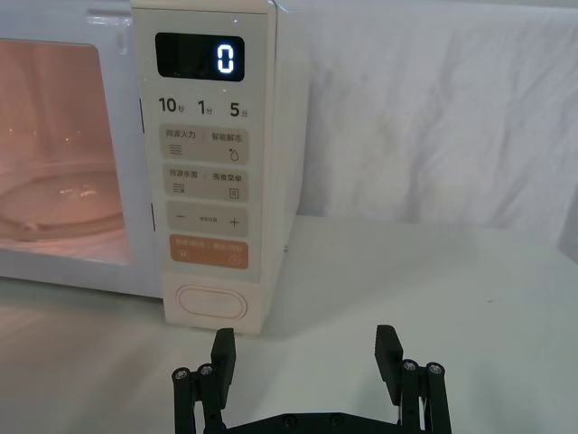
1. What length does the orange key have?
2.3 in
2. Report the longest visible dimension of the button.
2.3 in
